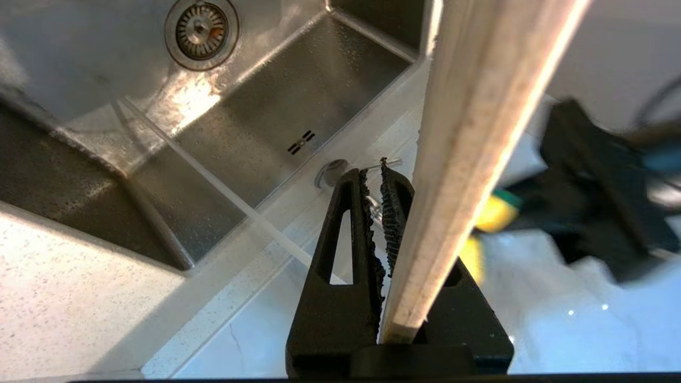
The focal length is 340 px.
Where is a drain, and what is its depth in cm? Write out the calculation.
Location: (202, 22)
Endpoints: (165, 35), (237, 35)
Apparent span = 237 - 165 = 72 px
Real span ~ 10.9 cm
Distance from the camera = focal length * real span / apparent span = 340 * 10.9 / 72 = 51.5 cm
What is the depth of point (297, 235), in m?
0.569
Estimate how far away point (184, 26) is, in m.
0.471
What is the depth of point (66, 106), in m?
0.428
